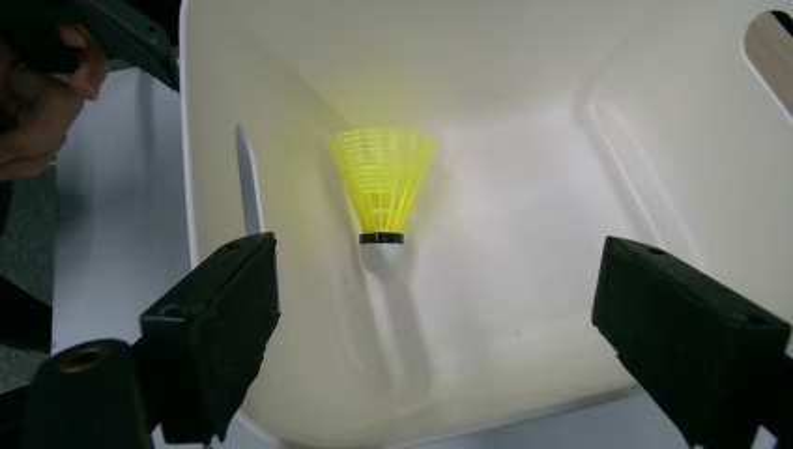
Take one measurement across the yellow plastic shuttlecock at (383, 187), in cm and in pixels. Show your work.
Actual span ≈ 6.3 cm
Edge pixels: (383, 130), (383, 242)
Span in pixels = 242 - 130 = 112 px
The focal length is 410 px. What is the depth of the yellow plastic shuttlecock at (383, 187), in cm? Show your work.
Depth = focal length * actual span / span in pixels = 410 * 6.3 / 112 = 23.1 cm
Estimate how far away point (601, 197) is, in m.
0.267
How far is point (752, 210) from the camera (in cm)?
21.3
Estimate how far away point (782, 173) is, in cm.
19.8
